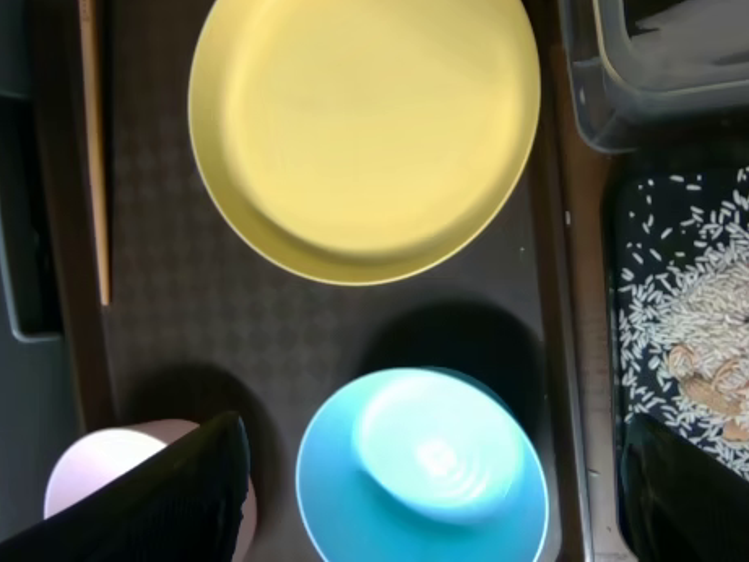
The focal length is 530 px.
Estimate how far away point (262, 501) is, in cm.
31.3
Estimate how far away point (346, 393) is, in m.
0.255
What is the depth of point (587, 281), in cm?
26.1
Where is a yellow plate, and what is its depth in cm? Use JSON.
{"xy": [363, 88], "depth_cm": 27.9}
